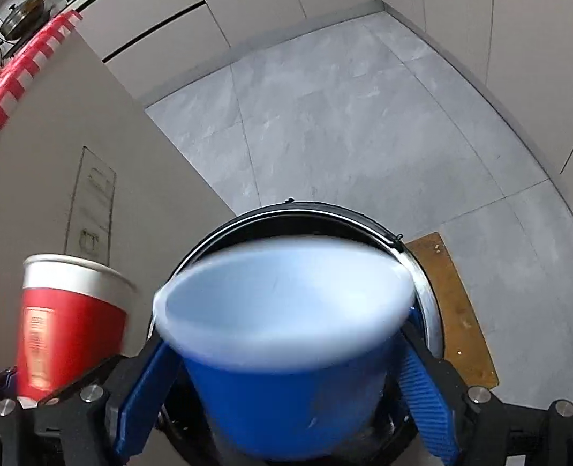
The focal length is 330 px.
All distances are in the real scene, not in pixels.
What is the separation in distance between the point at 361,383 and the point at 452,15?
1336 mm

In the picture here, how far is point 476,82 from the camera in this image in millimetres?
1038

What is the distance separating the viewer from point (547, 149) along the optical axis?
777mm

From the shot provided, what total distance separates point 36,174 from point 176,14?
147.1 cm

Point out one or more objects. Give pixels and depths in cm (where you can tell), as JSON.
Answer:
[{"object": "black bin", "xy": [420, 277]}, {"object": "motion-blurred blue cup", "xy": [286, 352], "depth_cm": 7.9}]

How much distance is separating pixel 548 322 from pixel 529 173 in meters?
0.497

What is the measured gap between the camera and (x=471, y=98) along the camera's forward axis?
3.518 feet

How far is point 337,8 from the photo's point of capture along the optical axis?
1.475 metres

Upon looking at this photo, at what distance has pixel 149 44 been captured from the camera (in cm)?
141.5

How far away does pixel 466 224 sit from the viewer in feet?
2.920

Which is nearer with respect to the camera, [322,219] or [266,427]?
[266,427]

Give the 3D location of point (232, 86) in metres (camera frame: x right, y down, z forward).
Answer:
(-0.277, -0.754, 1.555)

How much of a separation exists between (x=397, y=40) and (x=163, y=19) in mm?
1166

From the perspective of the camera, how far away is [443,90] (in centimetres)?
113.1

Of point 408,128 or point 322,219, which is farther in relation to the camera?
point 408,128

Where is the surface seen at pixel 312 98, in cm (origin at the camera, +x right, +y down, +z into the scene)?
(11.2, -57.6, 132.5)

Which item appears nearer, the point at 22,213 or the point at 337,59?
the point at 22,213

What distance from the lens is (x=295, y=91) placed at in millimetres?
1378
